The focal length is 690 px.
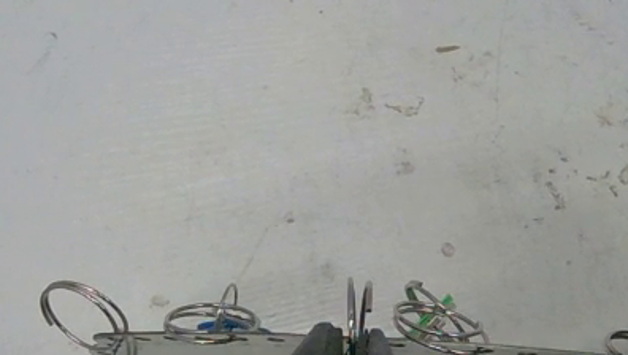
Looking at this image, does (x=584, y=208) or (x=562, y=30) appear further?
(x=562, y=30)

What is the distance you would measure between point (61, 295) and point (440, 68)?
21.7 cm

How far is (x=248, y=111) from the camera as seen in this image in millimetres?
356

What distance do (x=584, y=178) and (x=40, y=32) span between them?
0.29 metres

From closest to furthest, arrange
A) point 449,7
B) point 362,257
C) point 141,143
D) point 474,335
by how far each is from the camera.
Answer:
point 474,335
point 362,257
point 141,143
point 449,7

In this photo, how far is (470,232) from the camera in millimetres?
327

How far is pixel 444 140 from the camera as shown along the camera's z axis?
0.35 meters

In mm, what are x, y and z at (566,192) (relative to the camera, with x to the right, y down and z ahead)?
(126, 7, 333)

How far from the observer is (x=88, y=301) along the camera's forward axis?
1.054 feet

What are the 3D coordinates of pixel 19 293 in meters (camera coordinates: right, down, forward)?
(-0.135, 0.054, 0.323)

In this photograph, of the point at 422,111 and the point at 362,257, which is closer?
the point at 362,257

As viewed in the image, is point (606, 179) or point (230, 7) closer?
point (606, 179)

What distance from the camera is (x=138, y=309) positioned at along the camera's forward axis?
0.32 metres

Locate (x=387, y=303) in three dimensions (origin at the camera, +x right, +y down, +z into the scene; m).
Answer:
(0.035, 0.059, 0.315)

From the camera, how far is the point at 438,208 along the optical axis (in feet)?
1.09

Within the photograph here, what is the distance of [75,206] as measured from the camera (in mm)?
339

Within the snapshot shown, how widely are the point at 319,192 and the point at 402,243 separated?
0.05 meters

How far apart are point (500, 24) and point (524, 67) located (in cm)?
2.8

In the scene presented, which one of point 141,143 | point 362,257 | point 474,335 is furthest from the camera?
point 141,143

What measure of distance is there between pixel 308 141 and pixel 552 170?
0.403 feet

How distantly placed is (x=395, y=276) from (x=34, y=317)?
0.17m

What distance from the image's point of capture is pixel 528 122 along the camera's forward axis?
13.71 inches

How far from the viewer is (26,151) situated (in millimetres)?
351
